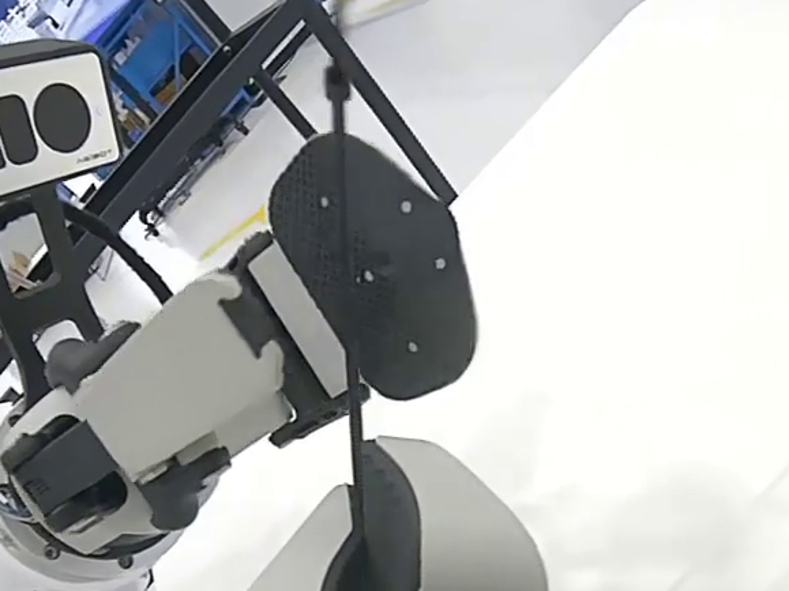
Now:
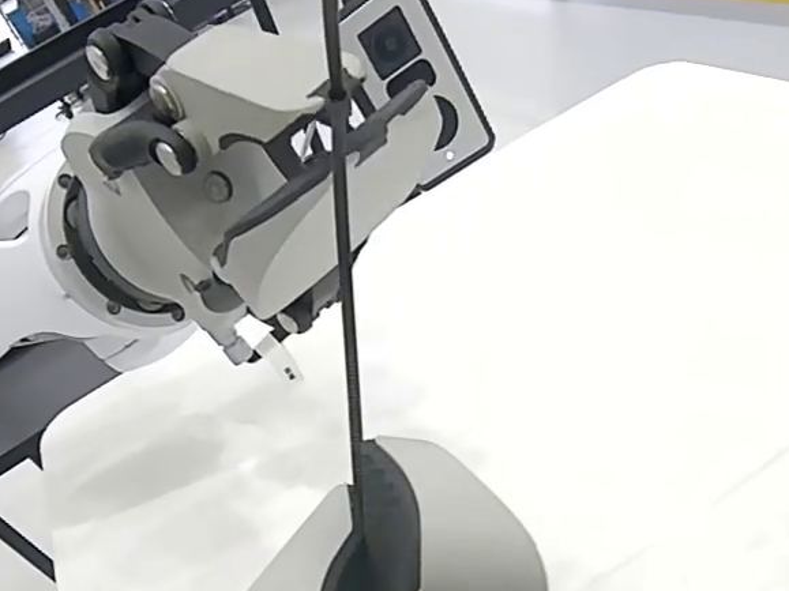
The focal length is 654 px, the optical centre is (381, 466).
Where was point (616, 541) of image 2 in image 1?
[686, 552]
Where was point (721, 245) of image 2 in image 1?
[750, 178]
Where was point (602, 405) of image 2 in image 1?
[649, 398]
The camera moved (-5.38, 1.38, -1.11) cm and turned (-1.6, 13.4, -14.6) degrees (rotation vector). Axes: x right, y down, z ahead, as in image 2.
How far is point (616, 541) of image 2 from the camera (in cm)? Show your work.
In image 1: (686, 552)
Lens distortion: small
Corrected for the turn = (686, 552) rotated by (1.6, -13.4, 14.6) degrees = (490, 578)
Disparity in x = 490 − 616 = -126 px
Pixels from centre = 490 − 381 = 109 px
Depth = (focal length × move right − pixels from centre × move ahead) ÷ disparity = (654 × (-5.38) − 109 × (-1.11)) ÷ (-126) = (-3518.52 − (-120.99)) ÷ (-126) = -3397.53 ÷ (-126) = 27.0 cm
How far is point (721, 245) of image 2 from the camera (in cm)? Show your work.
In image 1: (750, 178)
Lens distortion: too large to triangulate
Estimated depth ≈ 36.6 cm
